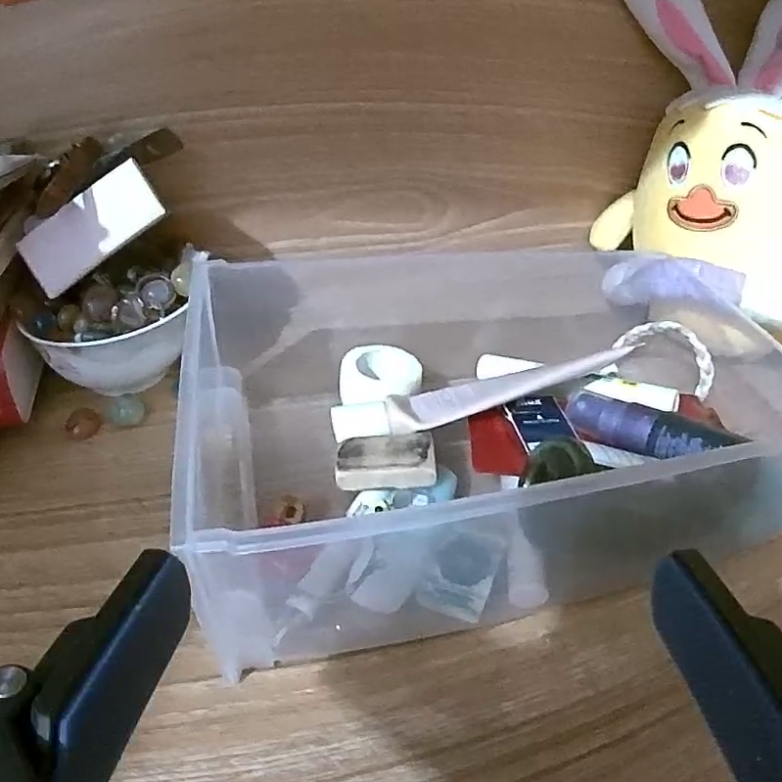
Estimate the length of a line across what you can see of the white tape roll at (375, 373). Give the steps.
Actual span ≈ 4.0 cm
Edge pixels: (338, 377), (421, 366)
Span in the image = √((421 − 338)² + (377 − 366)²) = 84 px
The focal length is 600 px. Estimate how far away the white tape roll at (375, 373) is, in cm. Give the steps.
Distance = focal length × actual span ÷ span in the image = 600 × 4.0 ÷ 84 = 28.6 cm
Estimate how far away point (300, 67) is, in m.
0.305
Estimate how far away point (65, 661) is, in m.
0.071
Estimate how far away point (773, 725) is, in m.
0.061
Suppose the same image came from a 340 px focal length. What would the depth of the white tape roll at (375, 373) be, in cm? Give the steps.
Distance = focal length × actual span ÷ span in the image = 340 × 4.0 ÷ 84 = 16.2 cm
